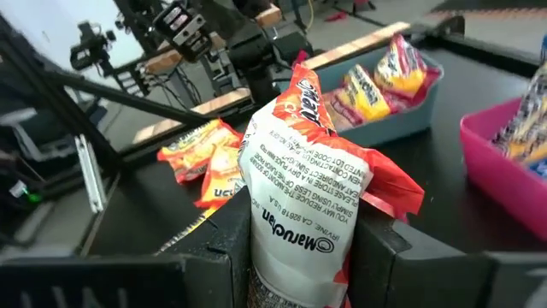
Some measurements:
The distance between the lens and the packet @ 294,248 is 3.1 inches.
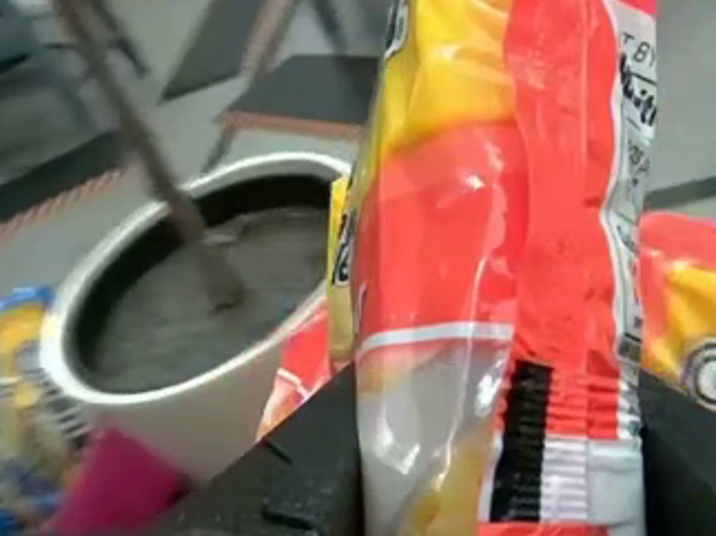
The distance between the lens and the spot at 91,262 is 12.9 inches.
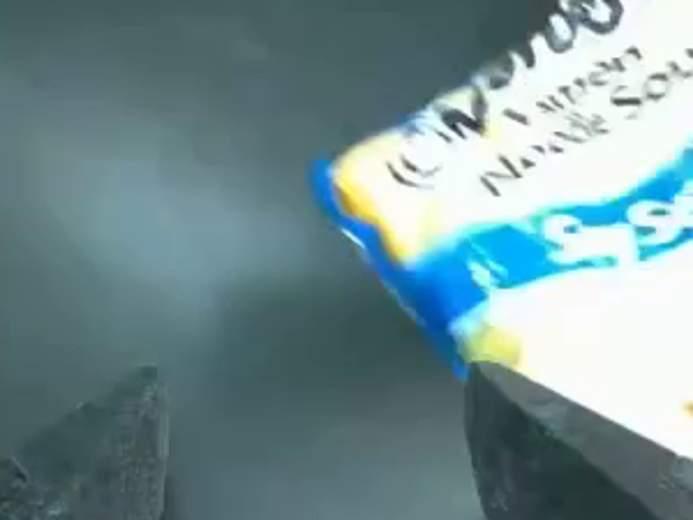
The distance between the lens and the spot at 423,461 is 7.8 inches.
